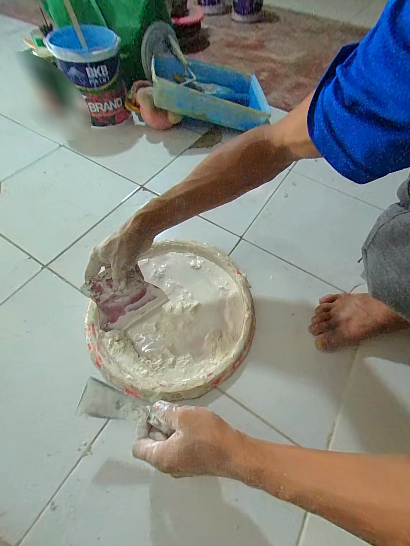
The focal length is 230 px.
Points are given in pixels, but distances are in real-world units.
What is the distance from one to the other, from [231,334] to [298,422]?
0.567 feet

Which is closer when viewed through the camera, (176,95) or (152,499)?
(152,499)

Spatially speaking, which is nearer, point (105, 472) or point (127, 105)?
point (105, 472)

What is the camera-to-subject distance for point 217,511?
1.055 feet

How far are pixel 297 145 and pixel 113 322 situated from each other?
390mm

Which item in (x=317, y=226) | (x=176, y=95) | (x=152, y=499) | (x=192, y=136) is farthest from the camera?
(x=192, y=136)

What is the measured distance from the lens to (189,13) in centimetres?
107.7

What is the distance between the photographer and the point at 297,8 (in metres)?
1.813

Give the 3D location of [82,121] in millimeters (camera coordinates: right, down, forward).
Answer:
(-378, -468, 715)

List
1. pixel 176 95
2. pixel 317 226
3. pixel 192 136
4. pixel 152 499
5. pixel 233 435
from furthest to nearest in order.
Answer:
1. pixel 192 136
2. pixel 176 95
3. pixel 317 226
4. pixel 152 499
5. pixel 233 435

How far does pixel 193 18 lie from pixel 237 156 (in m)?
1.323

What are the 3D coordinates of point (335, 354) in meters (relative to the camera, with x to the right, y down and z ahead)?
(0.243, 0.153, 0.432)

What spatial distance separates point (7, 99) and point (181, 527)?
1917 millimetres

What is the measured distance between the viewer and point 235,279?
18.73 inches

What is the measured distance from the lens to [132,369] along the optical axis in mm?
387

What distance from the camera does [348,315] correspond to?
438mm

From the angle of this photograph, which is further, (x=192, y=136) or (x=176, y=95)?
(x=192, y=136)

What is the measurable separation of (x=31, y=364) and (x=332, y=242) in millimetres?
672

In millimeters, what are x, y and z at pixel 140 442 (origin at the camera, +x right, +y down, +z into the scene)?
(-77, 204, 278)

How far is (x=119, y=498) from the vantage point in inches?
12.59

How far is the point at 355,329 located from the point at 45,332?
1.863ft

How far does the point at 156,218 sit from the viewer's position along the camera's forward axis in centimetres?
35.4

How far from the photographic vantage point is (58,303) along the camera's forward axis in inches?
17.85
